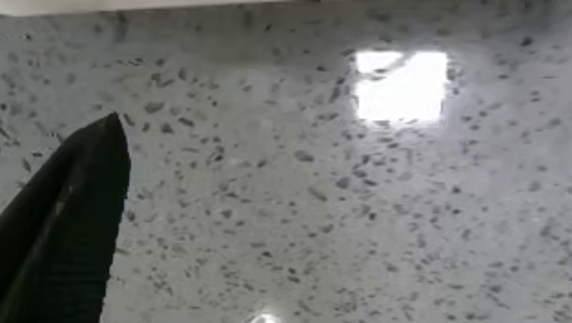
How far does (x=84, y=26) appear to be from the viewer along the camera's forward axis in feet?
0.497

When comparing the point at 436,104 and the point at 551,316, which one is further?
the point at 551,316

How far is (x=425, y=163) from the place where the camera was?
0.168 m

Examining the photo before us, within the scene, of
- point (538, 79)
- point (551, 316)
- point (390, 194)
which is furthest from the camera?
point (551, 316)

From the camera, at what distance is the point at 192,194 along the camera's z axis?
6.98 inches

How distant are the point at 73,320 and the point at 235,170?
0.278 feet

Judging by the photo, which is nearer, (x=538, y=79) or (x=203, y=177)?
(x=538, y=79)

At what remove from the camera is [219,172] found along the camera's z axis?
172 millimetres

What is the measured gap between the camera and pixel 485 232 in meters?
0.179

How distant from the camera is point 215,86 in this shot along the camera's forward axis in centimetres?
15.8

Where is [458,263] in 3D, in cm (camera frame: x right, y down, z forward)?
(5.5, 3.3, 18.6)

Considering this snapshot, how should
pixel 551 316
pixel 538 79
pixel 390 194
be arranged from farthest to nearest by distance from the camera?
1. pixel 551 316
2. pixel 390 194
3. pixel 538 79

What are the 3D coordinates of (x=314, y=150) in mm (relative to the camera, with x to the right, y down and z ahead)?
(8, -3, 167)

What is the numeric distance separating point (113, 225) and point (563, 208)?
0.430 ft

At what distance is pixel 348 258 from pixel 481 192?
4.6 cm

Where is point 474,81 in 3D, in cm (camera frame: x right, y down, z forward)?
(5.0, -2.1, 15.4)

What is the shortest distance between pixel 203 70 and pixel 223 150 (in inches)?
0.97

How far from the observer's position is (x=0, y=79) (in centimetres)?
16.1

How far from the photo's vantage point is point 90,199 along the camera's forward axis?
0.100 meters

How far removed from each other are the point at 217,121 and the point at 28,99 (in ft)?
0.170

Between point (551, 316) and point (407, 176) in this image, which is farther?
point (551, 316)

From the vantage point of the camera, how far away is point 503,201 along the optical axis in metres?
0.173

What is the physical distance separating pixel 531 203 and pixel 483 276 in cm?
3.1
